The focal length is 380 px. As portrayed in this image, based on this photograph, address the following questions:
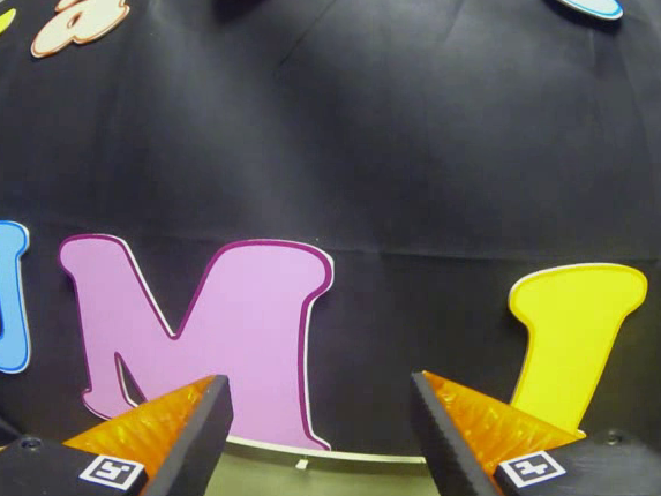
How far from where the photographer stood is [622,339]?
28.4cm

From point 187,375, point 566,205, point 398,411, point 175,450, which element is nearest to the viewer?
point 175,450

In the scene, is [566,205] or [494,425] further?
[566,205]

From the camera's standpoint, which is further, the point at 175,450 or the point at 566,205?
the point at 566,205

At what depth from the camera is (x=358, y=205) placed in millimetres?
330

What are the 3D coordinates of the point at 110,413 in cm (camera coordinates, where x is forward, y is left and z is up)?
(39.7, 30.0, -26.9)

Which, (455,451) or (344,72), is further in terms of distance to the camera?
(344,72)

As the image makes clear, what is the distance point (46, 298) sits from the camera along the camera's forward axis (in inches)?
15.68

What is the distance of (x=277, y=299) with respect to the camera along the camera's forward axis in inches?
13.43

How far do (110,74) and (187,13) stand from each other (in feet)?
0.479

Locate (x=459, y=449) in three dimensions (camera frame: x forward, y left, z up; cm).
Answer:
(8.9, -3.8, -6.8)

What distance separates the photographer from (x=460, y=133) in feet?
1.031

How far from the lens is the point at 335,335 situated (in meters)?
0.335

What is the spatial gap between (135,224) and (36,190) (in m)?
0.212

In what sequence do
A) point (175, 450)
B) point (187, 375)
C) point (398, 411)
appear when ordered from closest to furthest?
point (175, 450)
point (398, 411)
point (187, 375)

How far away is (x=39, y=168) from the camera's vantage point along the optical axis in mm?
399

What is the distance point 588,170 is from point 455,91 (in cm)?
16.2

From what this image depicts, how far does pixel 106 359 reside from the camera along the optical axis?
385mm

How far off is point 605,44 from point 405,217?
1.206ft

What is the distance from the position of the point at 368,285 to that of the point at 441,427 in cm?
22.5

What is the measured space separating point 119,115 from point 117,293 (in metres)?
0.251

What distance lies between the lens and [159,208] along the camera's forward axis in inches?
14.46

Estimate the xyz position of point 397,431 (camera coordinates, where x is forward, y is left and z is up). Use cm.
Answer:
(33.1, -6.9, -21.4)
